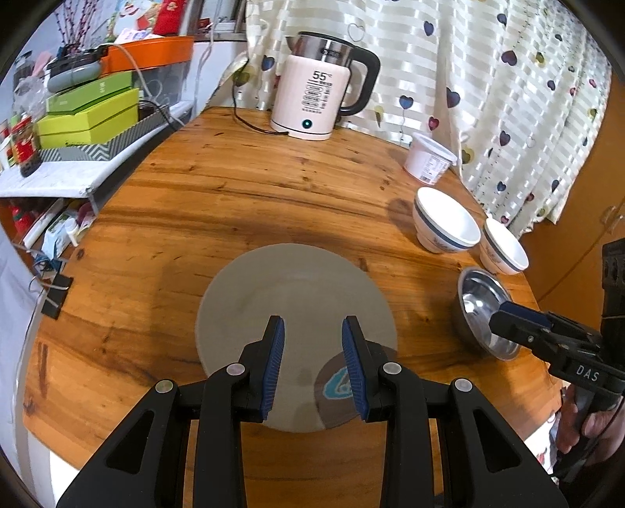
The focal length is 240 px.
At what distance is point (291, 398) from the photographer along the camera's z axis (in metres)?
0.137

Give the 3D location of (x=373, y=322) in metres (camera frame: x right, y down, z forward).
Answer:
(0.050, 0.049, 0.183)

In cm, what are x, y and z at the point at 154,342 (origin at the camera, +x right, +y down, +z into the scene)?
(-12.7, 6.5, 15.6)

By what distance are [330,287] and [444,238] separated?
170 millimetres

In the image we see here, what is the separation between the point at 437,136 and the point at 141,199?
82.1 cm

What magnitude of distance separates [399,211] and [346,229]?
0.125m

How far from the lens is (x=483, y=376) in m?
0.203

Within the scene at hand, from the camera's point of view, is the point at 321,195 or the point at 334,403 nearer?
the point at 334,403

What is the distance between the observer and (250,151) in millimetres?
374

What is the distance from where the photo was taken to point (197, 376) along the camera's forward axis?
0.499 feet

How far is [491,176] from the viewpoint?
0.750 m

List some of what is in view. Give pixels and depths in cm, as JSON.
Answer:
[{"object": "round wooden table", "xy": [234, 195], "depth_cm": 28.9}]

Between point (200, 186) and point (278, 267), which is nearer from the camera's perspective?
point (278, 267)

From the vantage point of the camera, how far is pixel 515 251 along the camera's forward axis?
12.82 inches

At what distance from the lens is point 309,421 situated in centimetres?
12.5

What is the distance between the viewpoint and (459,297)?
0.712 ft

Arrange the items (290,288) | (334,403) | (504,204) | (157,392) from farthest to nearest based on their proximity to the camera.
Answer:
(504,204) → (290,288) → (334,403) → (157,392)

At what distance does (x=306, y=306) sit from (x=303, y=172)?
0.820 feet
